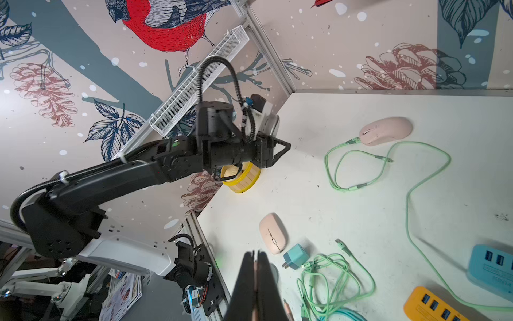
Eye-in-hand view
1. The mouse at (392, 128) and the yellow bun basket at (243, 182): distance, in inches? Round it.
Straight line: 18 in.
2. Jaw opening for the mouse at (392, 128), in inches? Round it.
My estimate is 2 in.
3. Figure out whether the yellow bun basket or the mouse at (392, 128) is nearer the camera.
The mouse.
